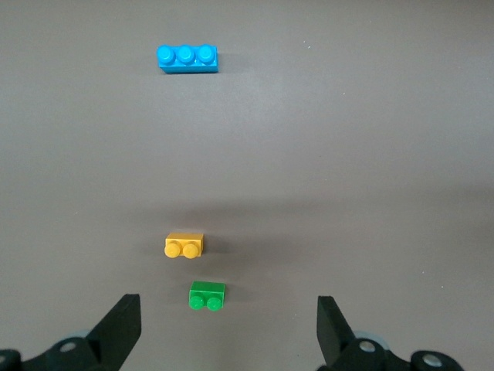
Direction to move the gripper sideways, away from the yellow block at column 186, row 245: right.
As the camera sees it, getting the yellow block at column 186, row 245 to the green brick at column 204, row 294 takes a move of 3 centimeters right, 9 centimeters down and 2 centimeters forward.
